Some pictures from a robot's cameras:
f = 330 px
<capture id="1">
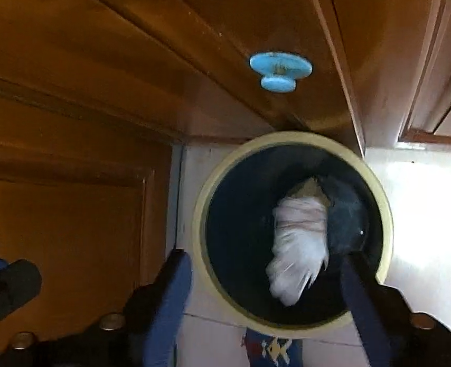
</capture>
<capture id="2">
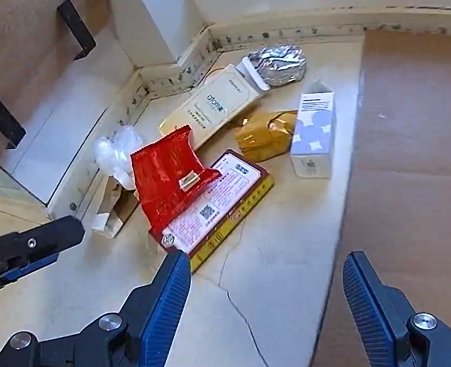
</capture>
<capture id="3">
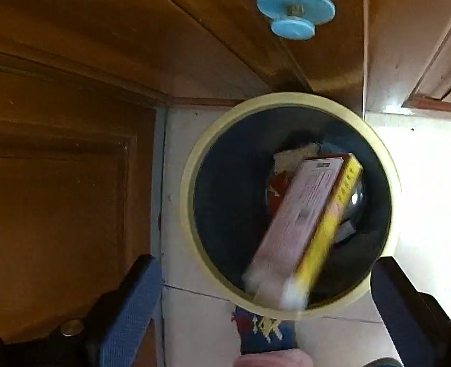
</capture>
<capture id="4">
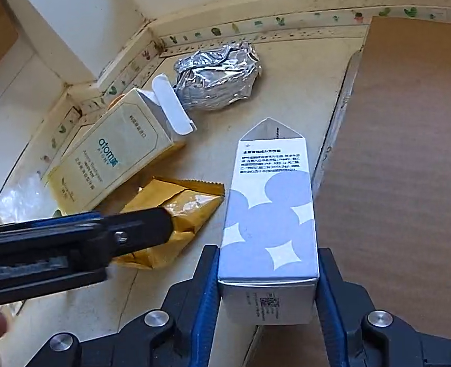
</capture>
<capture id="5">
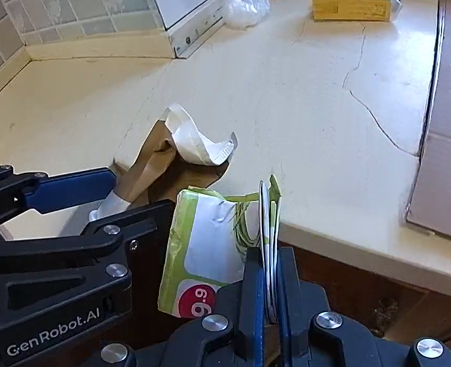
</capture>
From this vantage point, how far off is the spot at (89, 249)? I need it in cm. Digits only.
10
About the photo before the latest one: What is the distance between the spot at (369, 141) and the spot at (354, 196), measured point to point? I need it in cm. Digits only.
3
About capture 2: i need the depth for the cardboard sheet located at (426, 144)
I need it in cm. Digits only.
27
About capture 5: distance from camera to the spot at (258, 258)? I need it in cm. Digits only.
11
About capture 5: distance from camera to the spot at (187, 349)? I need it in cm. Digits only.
7
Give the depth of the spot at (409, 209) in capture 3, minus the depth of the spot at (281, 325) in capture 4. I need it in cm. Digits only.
34
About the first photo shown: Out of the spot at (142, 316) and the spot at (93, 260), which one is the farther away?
spot at (93, 260)
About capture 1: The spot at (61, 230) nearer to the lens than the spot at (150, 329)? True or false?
false
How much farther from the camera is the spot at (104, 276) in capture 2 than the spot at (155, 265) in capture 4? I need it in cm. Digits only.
14
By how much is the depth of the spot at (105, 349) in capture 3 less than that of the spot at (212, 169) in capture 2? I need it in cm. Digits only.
26
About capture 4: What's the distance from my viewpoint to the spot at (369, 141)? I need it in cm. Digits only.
16
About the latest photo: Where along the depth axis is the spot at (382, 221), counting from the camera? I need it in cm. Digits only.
23
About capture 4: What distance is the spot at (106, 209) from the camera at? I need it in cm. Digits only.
25
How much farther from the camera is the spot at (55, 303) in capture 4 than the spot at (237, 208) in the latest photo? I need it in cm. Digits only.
9
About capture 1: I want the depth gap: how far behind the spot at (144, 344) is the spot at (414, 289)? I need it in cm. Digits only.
42
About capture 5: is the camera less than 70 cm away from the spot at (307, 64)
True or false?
true
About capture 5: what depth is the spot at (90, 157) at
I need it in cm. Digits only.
35
